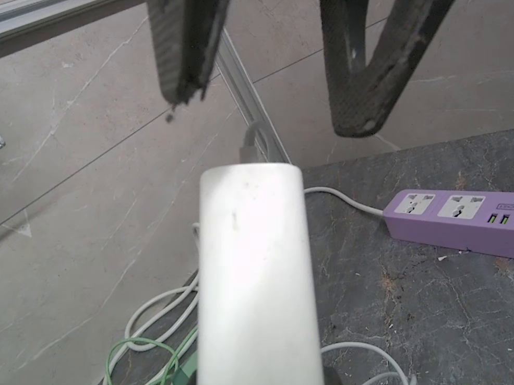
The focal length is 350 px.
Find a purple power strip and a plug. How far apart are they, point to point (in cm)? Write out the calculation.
Purple power strip: pixel (481, 218), depth ≈ 31.7 cm
Plug: pixel (257, 311), depth ≈ 7.1 cm
Gap across the image ≈ 19.6 cm
Depth gap = 31.7 − 7.1 = 24.6 cm
Total distance = √(gap across the image² + depth gap²) = √(19.6² + 24.6²) = 31.5 cm
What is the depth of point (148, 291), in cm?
55.9
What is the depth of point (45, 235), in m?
0.47
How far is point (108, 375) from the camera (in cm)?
44.8
